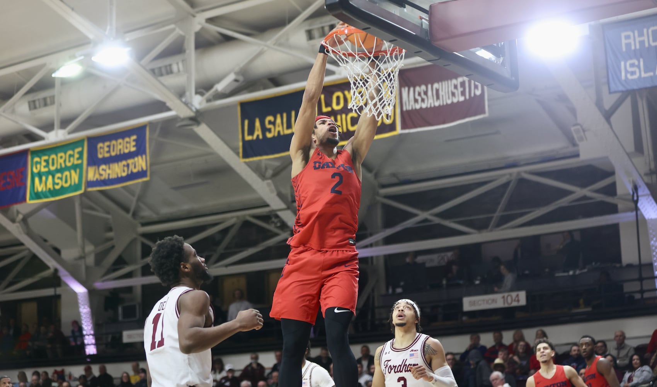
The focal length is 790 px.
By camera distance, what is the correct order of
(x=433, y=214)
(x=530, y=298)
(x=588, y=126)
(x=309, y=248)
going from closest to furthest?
(x=309, y=248) < (x=588, y=126) < (x=530, y=298) < (x=433, y=214)

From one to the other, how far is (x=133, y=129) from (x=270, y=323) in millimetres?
5855

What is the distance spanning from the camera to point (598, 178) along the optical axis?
58.3ft

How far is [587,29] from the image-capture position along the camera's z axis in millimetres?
11469

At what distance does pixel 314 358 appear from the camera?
15.1 metres

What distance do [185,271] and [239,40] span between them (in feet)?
35.6

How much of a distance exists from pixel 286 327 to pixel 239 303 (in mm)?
13833

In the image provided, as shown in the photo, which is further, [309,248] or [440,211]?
[440,211]

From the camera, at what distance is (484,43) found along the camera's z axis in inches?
207

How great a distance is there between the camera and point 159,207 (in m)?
21.6

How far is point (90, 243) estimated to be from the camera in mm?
21000

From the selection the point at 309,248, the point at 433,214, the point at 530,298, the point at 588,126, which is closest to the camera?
the point at 309,248

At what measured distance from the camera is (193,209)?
69.9 ft

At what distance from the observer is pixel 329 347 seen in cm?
480

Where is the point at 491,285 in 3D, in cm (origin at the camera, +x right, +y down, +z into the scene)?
(346, 195, 1677)

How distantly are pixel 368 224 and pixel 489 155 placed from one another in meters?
3.58

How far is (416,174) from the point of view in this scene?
19.2 m

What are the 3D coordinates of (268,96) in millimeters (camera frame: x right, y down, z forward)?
(-1054, -1681, 13773)

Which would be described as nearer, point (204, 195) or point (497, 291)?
point (497, 291)

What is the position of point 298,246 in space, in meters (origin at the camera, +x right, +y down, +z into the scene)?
(-0.19, 0.34, 5.10)

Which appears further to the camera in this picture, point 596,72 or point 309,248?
point 596,72

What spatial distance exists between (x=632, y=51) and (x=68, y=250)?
605 inches

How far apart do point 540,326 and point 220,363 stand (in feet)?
21.5
